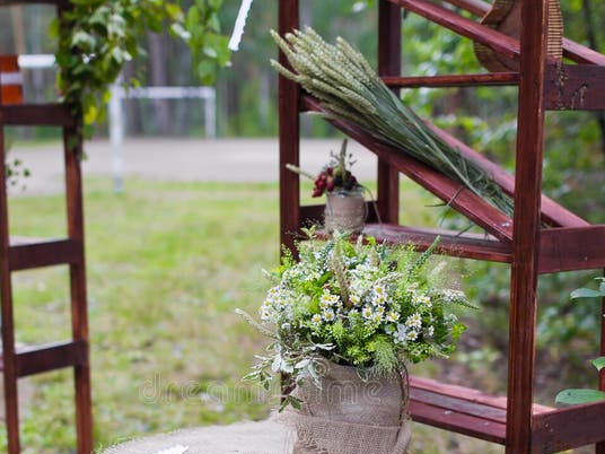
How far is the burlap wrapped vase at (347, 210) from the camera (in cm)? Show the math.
Edge pixels: (346, 191), (346, 234)
True span ≈ 11.8 cm
Span in pixels = 234 - 191 = 43 px
Focal length ≈ 1120 px
Distance = focal length · true span / span in pixels = 1120 · 11.8 / 43 = 307.3 cm
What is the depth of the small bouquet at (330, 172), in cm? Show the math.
Edge pixels: (286, 168), (347, 147)
True span ≈ 18.4 cm
Span in pixels = √((347 - 286)² + (168 - 147)²) = 65 px
Distance = focal length · true span / span in pixels = 1120 · 18.4 / 65 = 317.0 cm
